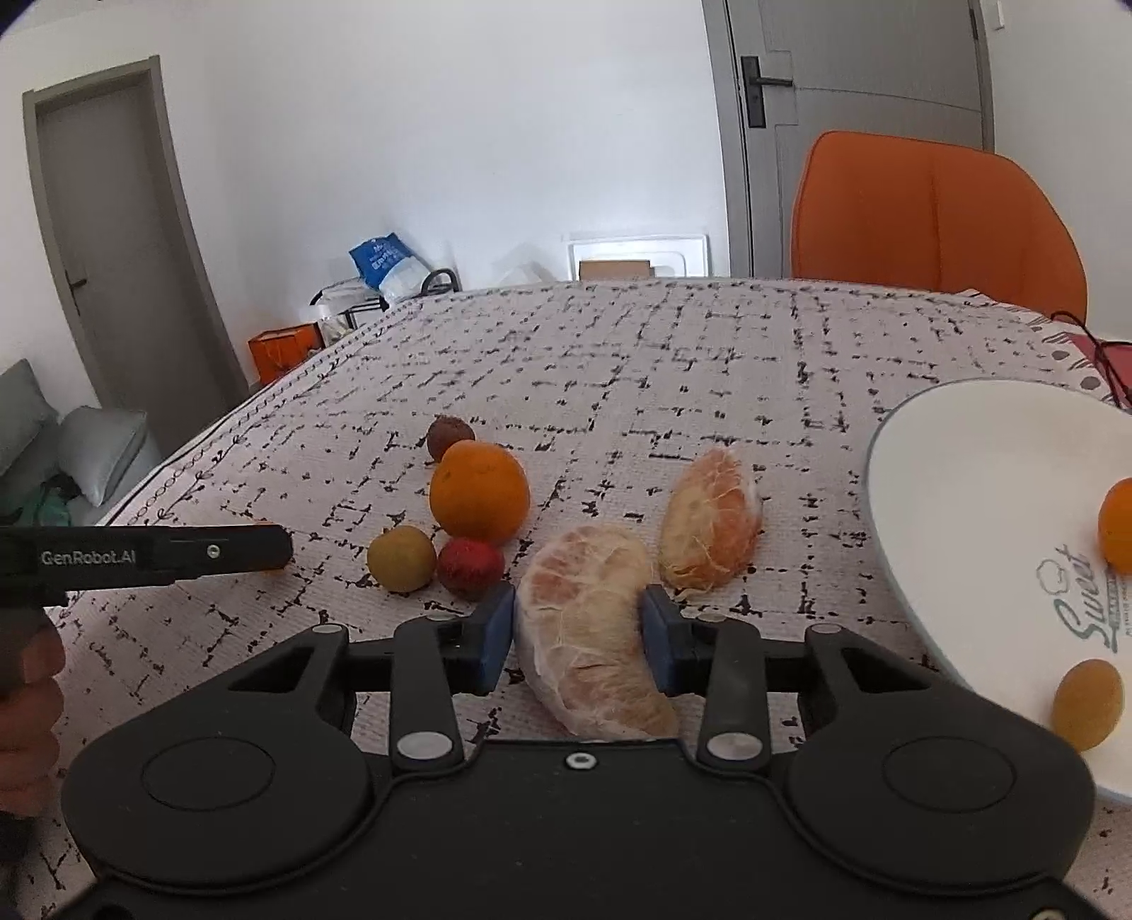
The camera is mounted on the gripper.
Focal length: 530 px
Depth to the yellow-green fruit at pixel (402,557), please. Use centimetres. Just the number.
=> 18.4
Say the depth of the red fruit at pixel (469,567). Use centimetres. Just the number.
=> 17.8
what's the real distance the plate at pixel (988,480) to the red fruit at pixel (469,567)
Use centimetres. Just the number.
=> 21.0
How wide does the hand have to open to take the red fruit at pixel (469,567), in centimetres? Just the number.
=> 2.3
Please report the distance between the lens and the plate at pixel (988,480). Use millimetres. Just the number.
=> 172
